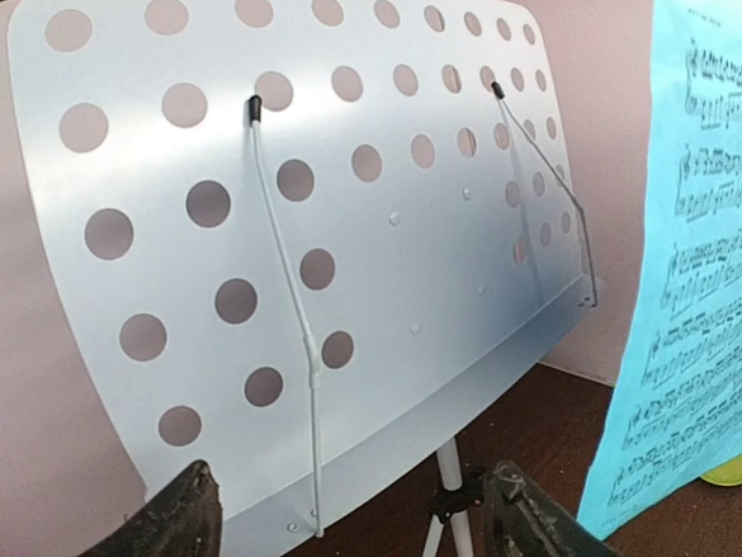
end effector lateral offset to the blue sheet at (672, 426):
Right by 16.9 cm
end effector to the blue sheet at (672, 426) axial:
5.7 cm
